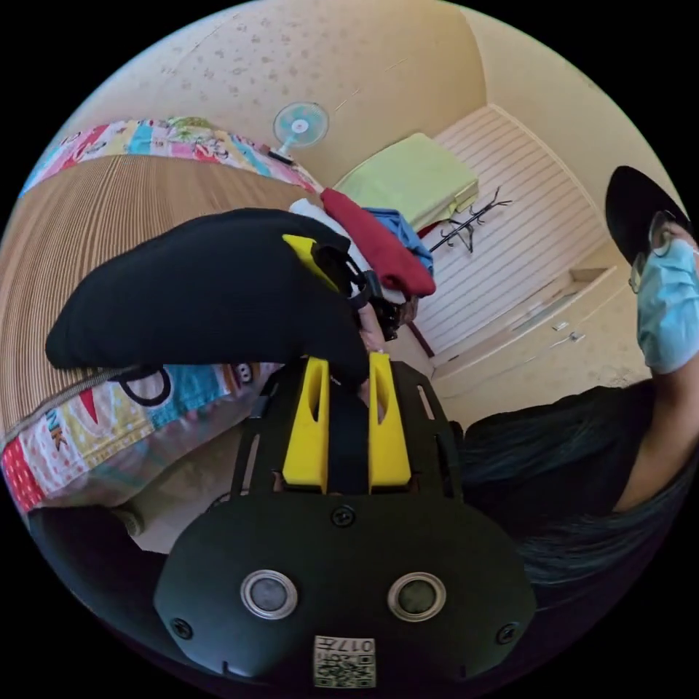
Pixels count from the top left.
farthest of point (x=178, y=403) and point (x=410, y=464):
point (x=178, y=403)
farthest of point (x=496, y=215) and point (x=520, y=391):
point (x=496, y=215)
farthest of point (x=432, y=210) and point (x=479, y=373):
point (x=432, y=210)
